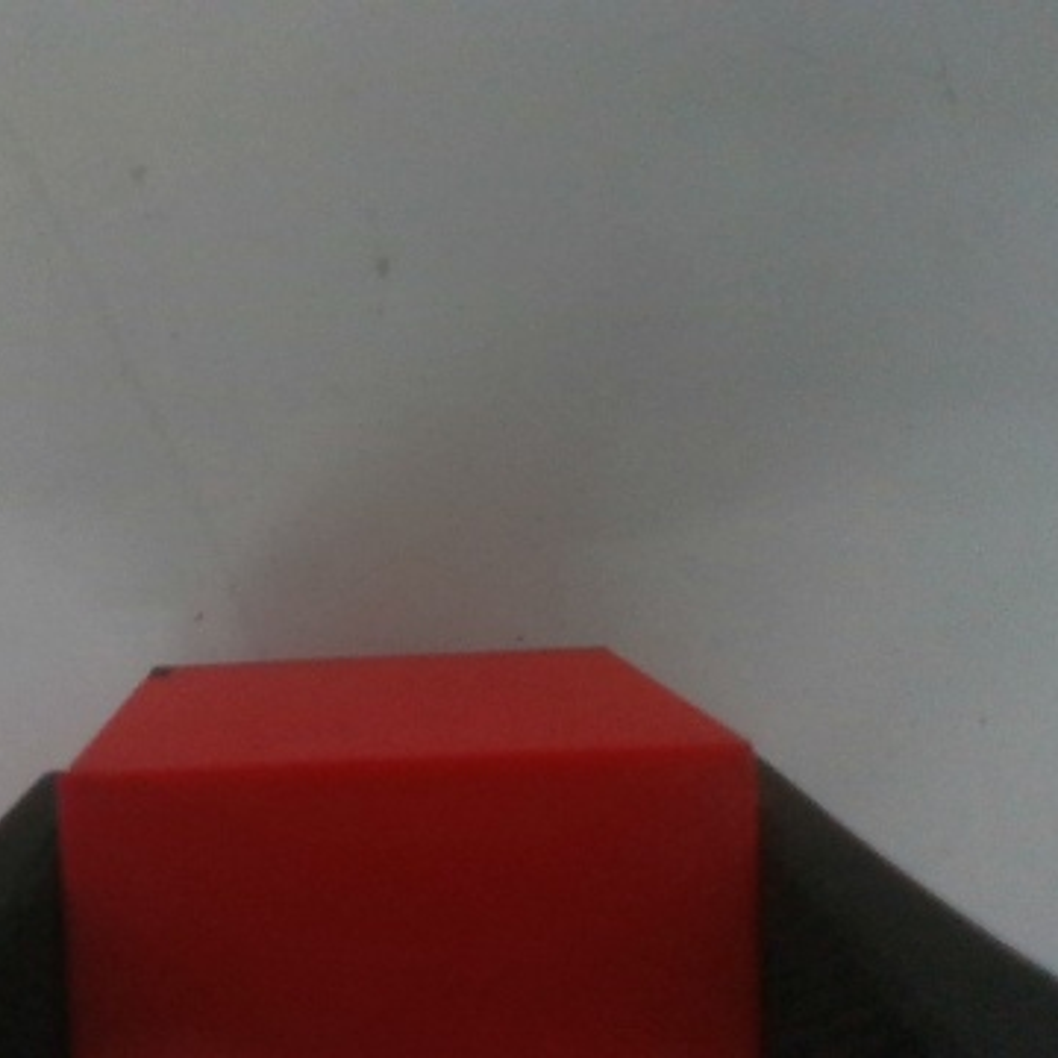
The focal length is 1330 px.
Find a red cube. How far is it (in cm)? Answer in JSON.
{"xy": [407, 850], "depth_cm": 10.3}
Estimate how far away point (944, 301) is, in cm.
17.3
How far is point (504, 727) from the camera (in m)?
0.115
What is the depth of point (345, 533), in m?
0.165
